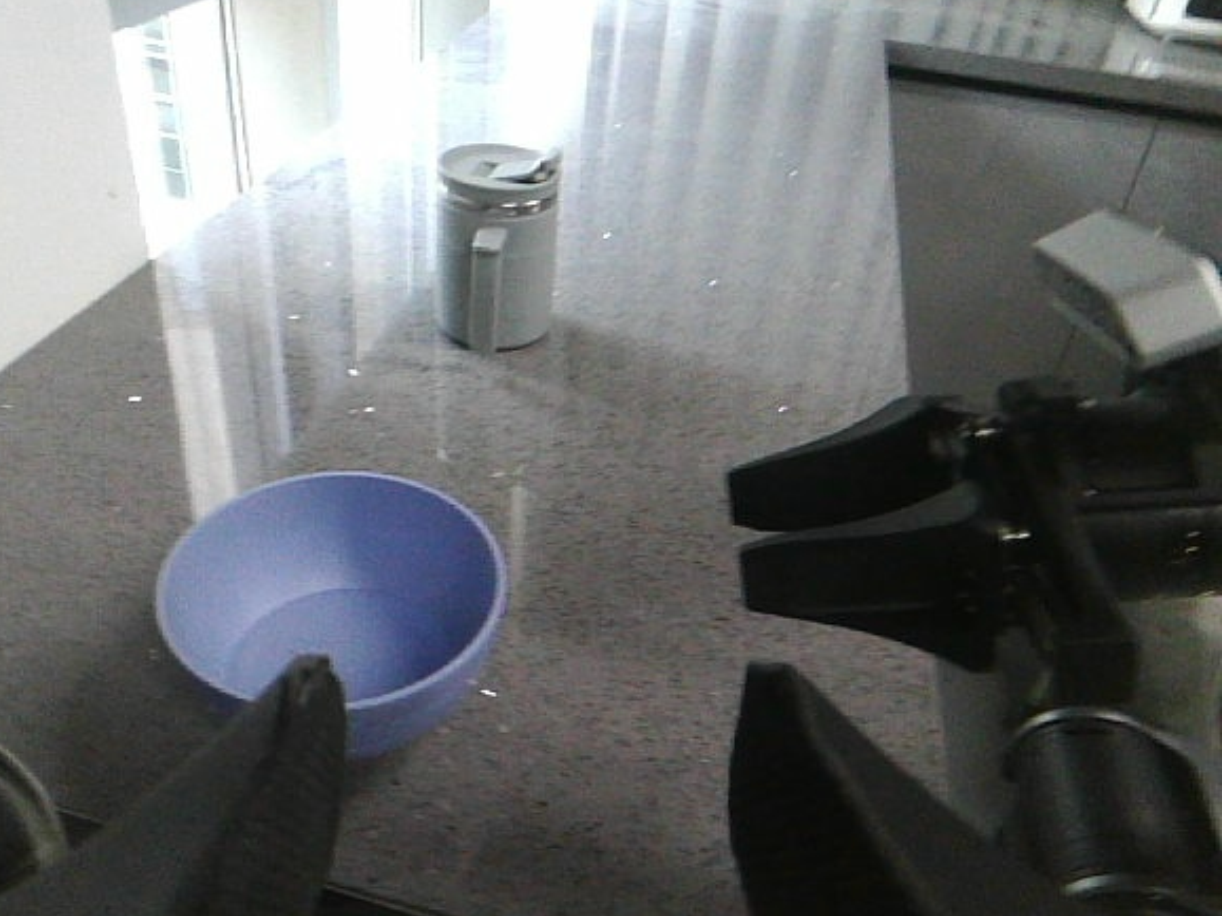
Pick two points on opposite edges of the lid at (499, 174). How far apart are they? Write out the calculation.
Physical size: about 8.0 cm
Edges: (440, 174), (558, 174)
Size in pixels = 558 - 440 = 118 px
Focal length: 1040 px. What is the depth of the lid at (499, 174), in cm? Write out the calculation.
Depth = focal length * physical size / size in pixels = 1040 * 8.0 / 118 = 70.5 cm
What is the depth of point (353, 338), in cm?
75.3
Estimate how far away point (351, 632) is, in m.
0.508
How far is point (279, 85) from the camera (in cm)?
167.0
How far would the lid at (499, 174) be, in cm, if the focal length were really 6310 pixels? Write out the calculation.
Depth = focal length * physical size / size in pixels = 6310 * 8.0 / 118 = 427.8 cm
